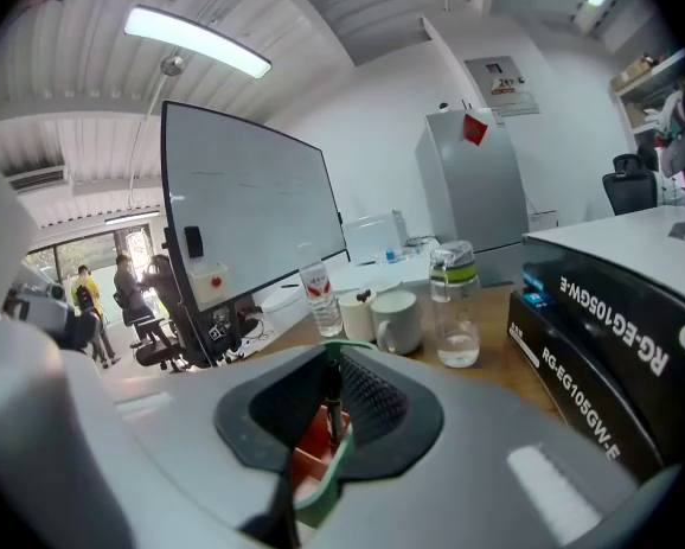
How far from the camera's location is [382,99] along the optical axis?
4.366ft

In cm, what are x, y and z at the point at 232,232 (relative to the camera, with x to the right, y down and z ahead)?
(-46.9, -17.3, 67.5)

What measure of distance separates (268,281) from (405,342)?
0.710 m

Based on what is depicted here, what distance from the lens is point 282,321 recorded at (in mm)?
1935

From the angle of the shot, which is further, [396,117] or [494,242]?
[396,117]

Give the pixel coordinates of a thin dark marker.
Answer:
(328,409)

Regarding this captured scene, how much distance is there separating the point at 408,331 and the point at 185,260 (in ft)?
2.318

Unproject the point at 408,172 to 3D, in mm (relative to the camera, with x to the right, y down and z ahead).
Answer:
(623, -938, 1467)

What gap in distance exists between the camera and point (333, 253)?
1.362 m

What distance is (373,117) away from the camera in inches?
56.34

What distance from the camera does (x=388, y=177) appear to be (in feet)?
5.129

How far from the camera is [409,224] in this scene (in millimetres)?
1604

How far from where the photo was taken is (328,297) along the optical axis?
413 millimetres

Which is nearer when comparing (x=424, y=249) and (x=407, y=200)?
(x=424, y=249)

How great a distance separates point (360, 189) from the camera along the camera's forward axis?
1.715 metres

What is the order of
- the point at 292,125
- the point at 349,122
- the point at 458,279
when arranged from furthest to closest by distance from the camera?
the point at 292,125, the point at 349,122, the point at 458,279

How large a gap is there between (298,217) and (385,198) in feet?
3.248

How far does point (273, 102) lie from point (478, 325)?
120.90 inches
